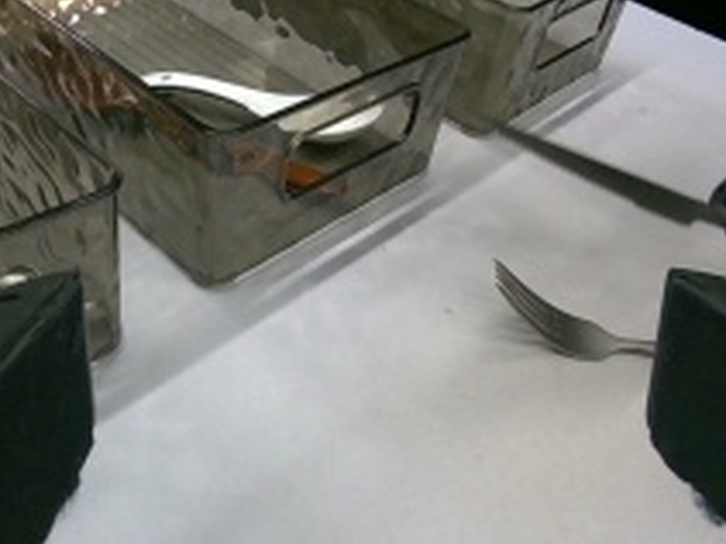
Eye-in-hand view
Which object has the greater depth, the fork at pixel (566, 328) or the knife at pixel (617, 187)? the knife
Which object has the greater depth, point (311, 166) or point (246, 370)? point (311, 166)
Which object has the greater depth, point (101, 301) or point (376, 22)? point (376, 22)
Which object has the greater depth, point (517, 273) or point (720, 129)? point (720, 129)
